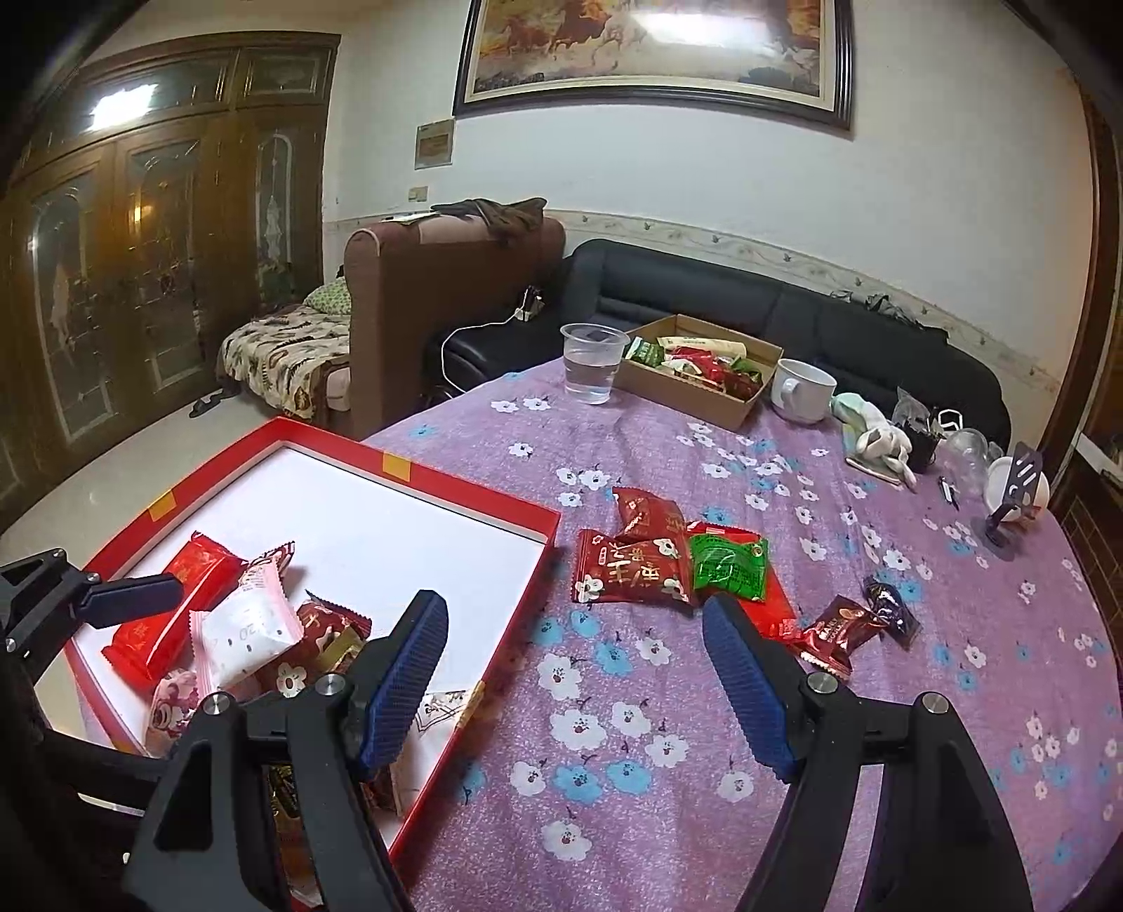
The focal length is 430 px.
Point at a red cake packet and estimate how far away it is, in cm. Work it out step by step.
Location: (610, 571)
Edge pixels: (573, 566), (689, 567)
Span in pixels = √((689 - 573)² + (567 - 566)²) = 116 px
Physical span ≈ 7.1 cm
Depth = focal length × physical span / span in pixels = 430 × 7.1 / 116 = 26.3 cm
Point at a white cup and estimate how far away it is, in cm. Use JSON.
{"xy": [801, 387], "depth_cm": 46.2}
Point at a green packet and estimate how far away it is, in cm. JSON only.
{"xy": [735, 568], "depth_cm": 24.3}
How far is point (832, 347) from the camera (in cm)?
120.3
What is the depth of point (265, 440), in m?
0.292
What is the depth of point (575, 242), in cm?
174.1
